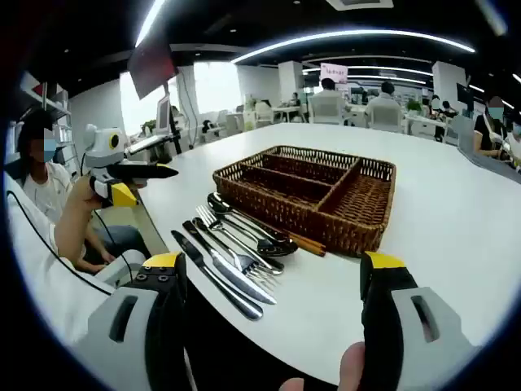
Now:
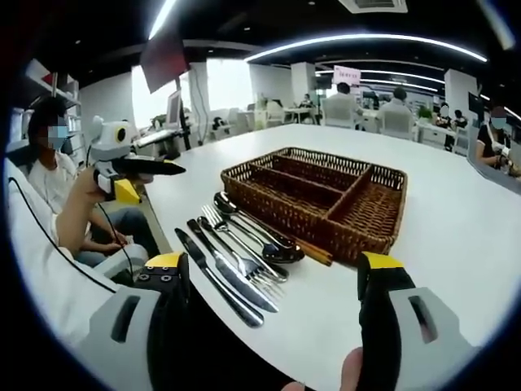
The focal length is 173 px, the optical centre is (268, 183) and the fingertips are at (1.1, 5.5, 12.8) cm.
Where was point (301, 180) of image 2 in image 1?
[291, 176]
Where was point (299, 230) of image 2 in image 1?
[292, 224]
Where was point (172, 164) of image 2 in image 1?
[165, 167]
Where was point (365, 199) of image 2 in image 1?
[355, 192]
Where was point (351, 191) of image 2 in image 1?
[340, 184]
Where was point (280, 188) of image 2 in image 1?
[271, 185]
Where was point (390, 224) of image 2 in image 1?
[380, 214]
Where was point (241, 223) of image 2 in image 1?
[235, 221]
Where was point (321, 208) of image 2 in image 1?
[312, 202]
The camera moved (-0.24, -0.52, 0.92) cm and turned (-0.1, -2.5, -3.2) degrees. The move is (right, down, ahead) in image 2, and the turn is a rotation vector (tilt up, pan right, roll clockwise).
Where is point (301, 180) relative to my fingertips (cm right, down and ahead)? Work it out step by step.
Same point in image 1: (291, 176)
Lens distortion: small
Corrected for the turn = (291, 176) rotated by (0.1, 2.5, 3.2) degrees = (299, 177)
Disparity in y = 177 - 180 = -3 px, too small to triangulate
Depth ≈ 32.4 cm
Right of the camera = (x - centre x) × depth / focal length = (301 - 268) × 32.4 / 173 = 6.2 cm
Down from the camera = (y - centre y) × depth / focal length = (180 - 183) × 32.4 / 173 = -0.6 cm
Offset = (right, down, depth) - fingertips = (6.2, -0.6, 32.4) - (1.1, 5.5, 12.8) = (5.1, -6.1, 19.6) cm
Is that point where the fingertips would close? no
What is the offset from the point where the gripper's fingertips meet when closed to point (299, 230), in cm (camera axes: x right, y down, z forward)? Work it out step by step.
Same point in image 1: (292, 224)
Lens distortion: small
Corrected for the turn = (292, 224) rotated by (0.1, 2.5, 3.2) degrees = (297, 225)
Disparity in y = 225 - 230 = -5 px, too small to triangulate
Depth ≈ 24.5 cm
Right of the camera ≈ 4.6 cm
Down from the camera ≈ 7.0 cm
Offset = (right, down, depth) - fingertips = (4.6, 7.0, 24.5) - (1.1, 5.5, 12.8) = (3.5, 1.5, 11.7) cm
Is that point where the fingertips would close? no
